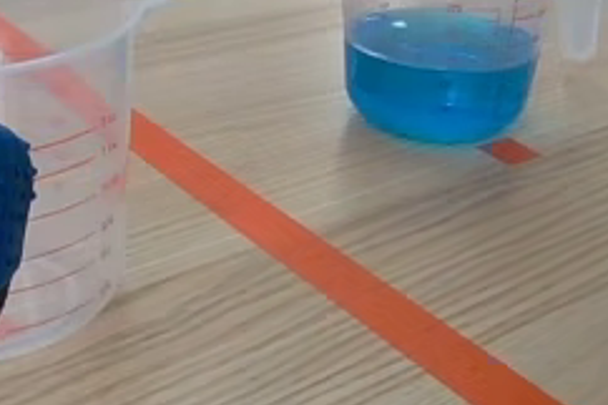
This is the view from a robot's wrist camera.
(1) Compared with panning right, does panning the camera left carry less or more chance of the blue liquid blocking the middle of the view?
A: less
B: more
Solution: A: less
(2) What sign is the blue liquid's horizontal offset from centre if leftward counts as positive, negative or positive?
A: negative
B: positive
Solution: A: negative
